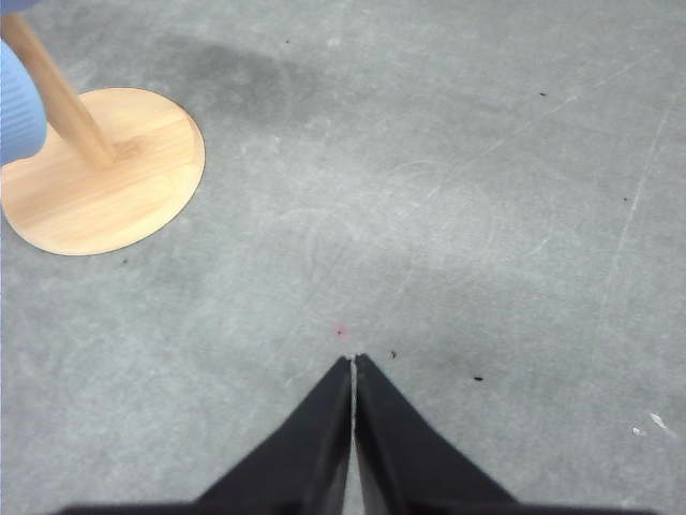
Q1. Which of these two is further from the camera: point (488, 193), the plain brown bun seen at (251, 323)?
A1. This photo doesn't show any plain brown bun.

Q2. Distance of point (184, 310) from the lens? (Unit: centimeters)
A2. 32.2 cm

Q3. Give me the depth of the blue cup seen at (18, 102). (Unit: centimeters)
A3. 22.8 cm

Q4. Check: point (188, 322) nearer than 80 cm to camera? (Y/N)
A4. Y

